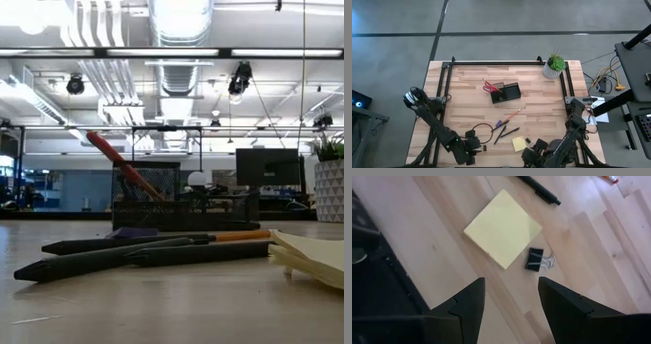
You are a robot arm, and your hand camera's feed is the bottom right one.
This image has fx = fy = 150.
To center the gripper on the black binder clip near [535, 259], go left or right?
Right!

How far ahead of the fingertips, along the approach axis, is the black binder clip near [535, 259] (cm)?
Roughly 10.6 cm ahead of the tips.

